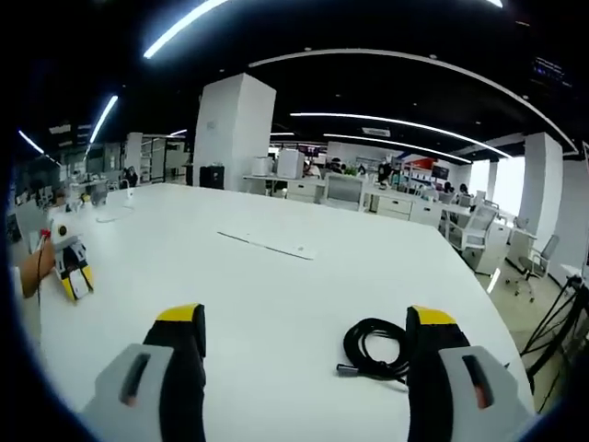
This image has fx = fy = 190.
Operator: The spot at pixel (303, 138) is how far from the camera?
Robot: Looks like 215.9 inches.
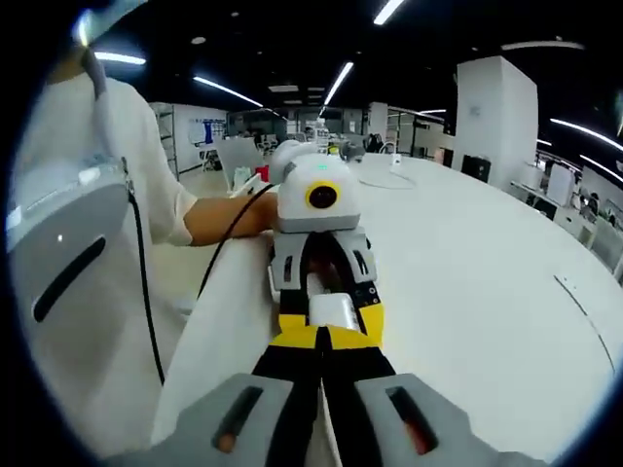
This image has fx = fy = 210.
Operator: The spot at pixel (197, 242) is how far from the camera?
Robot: Looks like 12.2 inches.
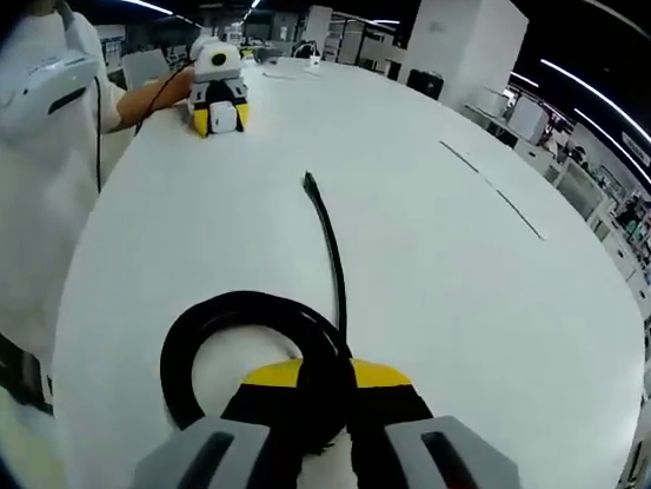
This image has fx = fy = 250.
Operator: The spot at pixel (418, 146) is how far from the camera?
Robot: Looks like 15.6 inches.
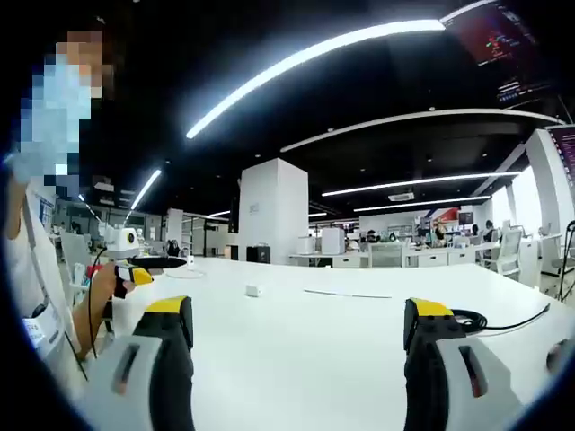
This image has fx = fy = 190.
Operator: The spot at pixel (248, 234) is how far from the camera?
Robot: Looks like 144.4 inches.
